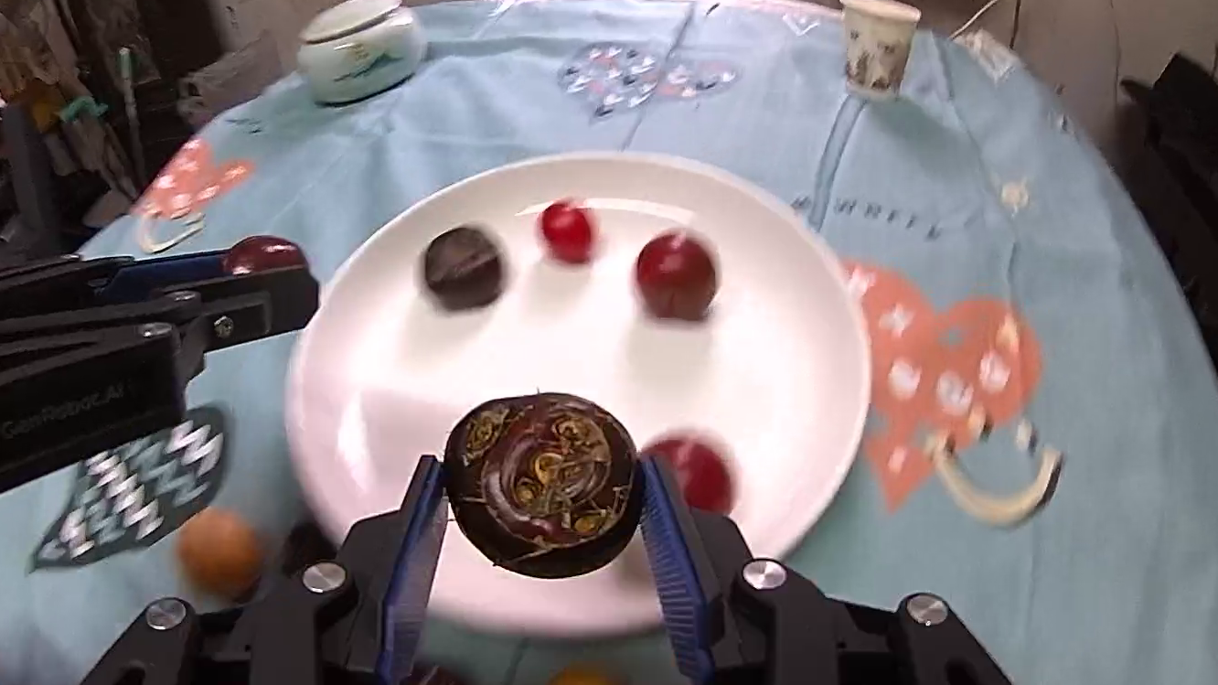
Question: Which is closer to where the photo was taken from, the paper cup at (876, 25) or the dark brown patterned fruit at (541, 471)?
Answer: the dark brown patterned fruit

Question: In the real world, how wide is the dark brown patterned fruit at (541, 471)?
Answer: Around 39 mm, I'd say.

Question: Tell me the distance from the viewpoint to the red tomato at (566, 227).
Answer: It's 287 mm away.

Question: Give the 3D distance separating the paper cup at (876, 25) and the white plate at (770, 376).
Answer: Close to 338 mm.

